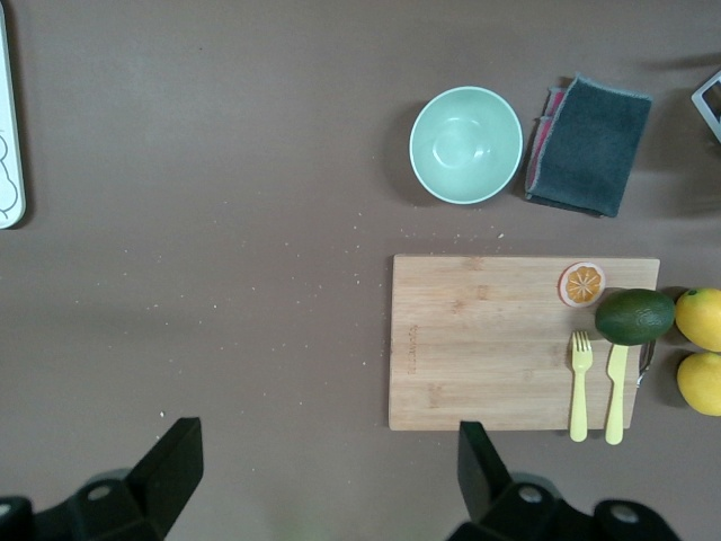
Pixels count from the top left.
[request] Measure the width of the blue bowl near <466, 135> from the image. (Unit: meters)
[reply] 0.118 m
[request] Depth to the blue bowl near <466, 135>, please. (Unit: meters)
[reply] 0.490 m
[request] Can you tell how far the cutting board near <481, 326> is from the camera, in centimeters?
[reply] 54.6 cm
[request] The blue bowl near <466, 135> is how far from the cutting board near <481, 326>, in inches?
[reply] 9.1 in
